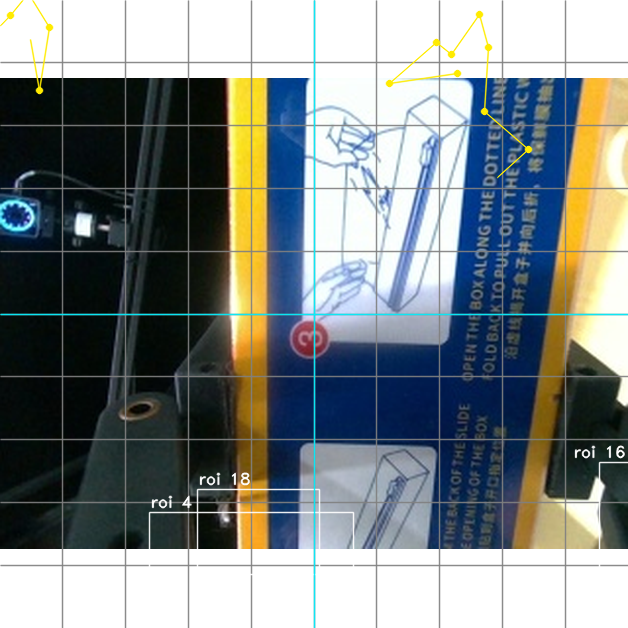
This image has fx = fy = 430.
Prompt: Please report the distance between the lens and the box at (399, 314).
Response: 7.5 centimeters

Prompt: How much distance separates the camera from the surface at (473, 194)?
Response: 6.9 centimeters

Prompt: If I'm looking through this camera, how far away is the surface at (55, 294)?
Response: 82.8 centimeters

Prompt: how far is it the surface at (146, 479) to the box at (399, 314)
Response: 4.7 centimeters

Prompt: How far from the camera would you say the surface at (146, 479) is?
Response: 5.9 centimeters

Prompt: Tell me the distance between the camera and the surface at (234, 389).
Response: 7.9 centimeters

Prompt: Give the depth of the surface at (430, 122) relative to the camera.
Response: 6.7 centimeters

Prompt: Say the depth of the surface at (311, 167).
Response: 7.0 centimeters

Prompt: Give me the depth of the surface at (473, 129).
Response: 6.6 centimeters

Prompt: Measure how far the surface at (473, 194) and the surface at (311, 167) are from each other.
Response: 2.7 centimeters

